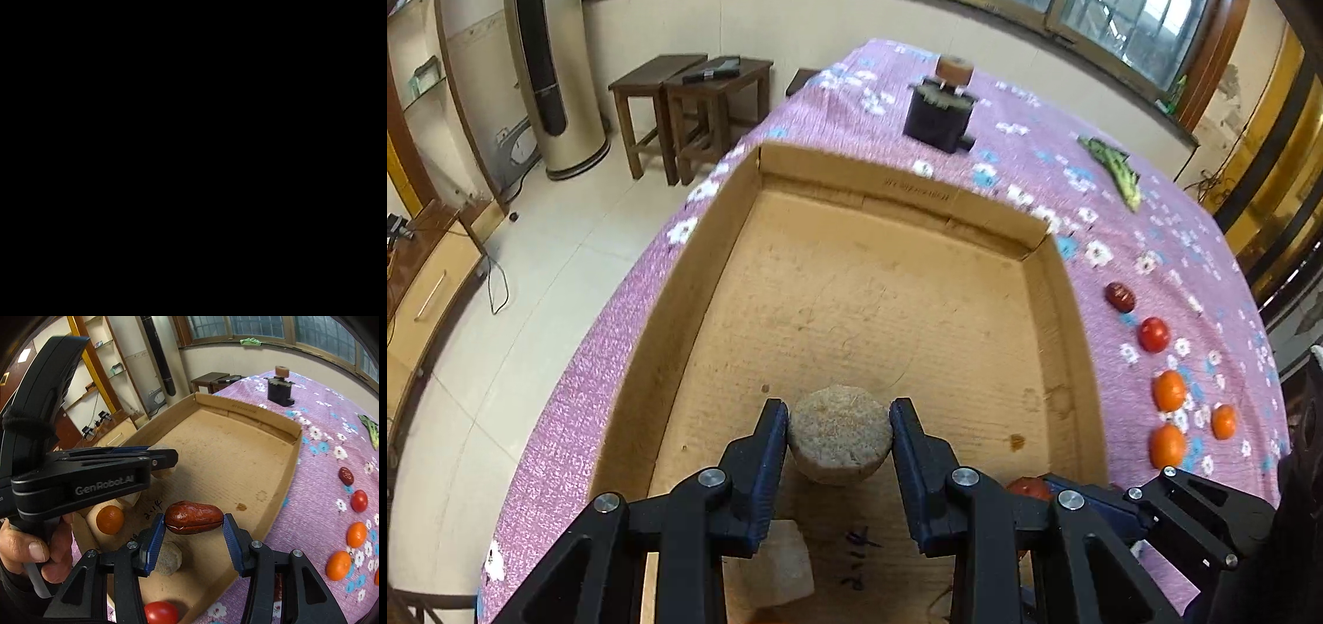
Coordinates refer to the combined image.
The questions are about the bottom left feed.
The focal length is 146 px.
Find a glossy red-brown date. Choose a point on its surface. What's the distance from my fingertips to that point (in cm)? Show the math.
Where the fingertips would meet: at (194, 519), depth ≈ 12.9 cm
Glossy red-brown date: at (194, 517), depth ≈ 10.8 cm
Forward = object depth - fingertip depth = 10.8 - 12.9 = -2.1 cm
Right of the fingertips ≈ 0.0 cm
Down from the fingertips ≈ -0.7 cm
Distance = √(forward² + right² + down²) = √((-2.1)² + 0.0² + (-0.7)²) = 2.2 cm
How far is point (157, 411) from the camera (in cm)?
196.9
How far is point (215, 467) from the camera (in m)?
0.184
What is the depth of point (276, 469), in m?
0.168
